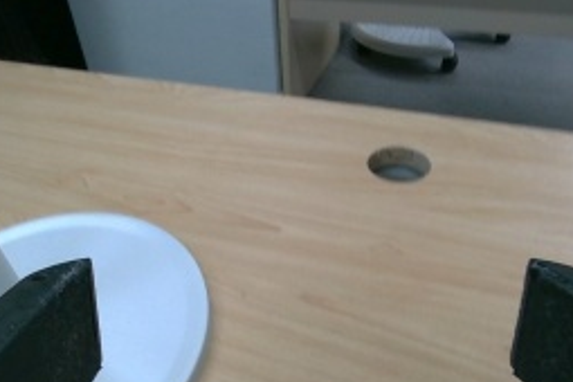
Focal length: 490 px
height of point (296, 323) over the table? about 0.0 centimeters
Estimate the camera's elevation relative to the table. about 23.3 centimeters
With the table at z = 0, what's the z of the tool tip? about 14.9 centimeters
